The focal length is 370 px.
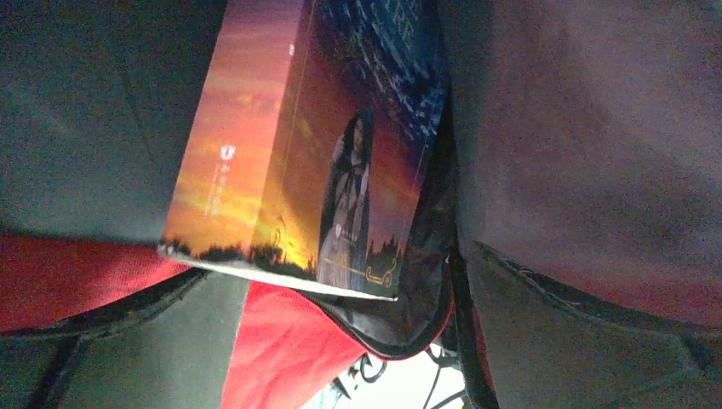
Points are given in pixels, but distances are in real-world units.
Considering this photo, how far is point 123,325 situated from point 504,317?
0.098 meters

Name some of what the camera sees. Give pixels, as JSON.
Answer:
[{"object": "book", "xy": [307, 163]}]

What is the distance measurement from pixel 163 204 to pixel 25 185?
0.137 feet

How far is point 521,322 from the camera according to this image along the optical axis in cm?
9.8

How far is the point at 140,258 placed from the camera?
140mm

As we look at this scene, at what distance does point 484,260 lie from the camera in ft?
0.418

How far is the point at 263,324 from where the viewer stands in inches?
7.61

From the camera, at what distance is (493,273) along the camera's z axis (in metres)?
0.118

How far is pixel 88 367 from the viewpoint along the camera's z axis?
0.198 feet

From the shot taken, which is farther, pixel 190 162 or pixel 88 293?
pixel 88 293

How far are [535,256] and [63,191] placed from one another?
199mm

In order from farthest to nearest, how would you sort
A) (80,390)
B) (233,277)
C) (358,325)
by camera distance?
(358,325) → (233,277) → (80,390)

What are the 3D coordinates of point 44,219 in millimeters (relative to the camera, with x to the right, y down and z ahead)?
(-101, 4, 115)

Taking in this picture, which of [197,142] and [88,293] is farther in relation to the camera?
[88,293]

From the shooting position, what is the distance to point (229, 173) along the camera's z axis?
0.326ft

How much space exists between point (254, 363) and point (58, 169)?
136 mm

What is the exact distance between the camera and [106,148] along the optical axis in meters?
0.125

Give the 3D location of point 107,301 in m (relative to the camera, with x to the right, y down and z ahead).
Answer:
(-0.092, 0.034, 0.131)
